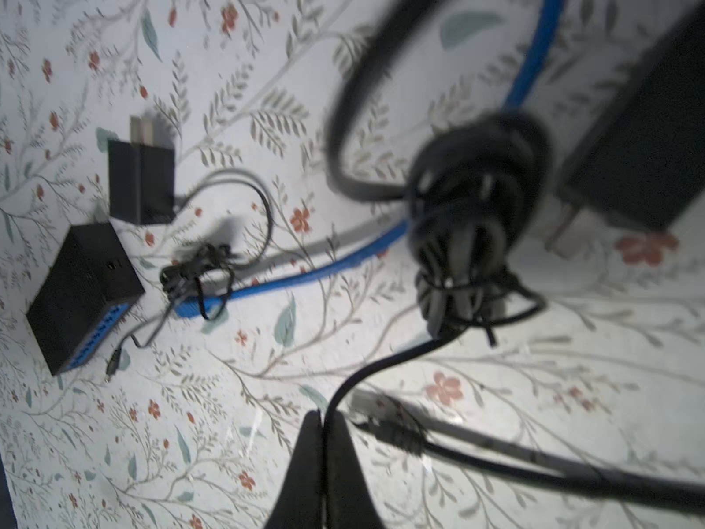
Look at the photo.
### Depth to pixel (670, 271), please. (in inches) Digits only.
4.3

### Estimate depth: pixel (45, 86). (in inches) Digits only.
9.4

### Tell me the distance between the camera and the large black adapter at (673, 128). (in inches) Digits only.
3.4

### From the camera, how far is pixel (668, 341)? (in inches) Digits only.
4.5

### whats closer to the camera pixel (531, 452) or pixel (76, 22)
pixel (531, 452)

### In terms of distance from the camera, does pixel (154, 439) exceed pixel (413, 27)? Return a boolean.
true

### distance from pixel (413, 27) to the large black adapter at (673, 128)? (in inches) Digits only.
3.7

